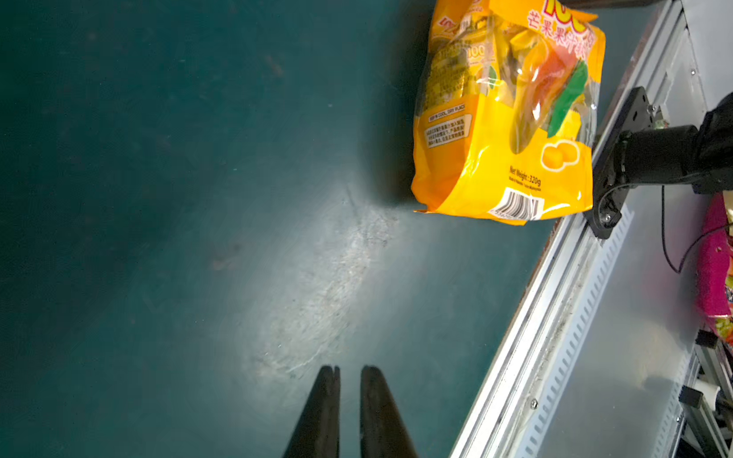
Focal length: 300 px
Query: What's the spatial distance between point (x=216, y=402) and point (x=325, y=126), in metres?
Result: About 0.168 m, straight-line.
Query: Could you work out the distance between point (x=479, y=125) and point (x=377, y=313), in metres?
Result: I'd say 0.139 m.
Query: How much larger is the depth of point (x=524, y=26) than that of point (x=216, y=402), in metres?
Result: Around 0.028 m deeper.
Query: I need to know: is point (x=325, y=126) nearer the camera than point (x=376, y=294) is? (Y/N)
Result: Y
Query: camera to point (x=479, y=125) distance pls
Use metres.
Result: I'd say 0.183 m.
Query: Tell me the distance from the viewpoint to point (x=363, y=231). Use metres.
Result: 0.214 m.
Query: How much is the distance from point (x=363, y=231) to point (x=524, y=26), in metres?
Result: That's roughly 0.167 m.
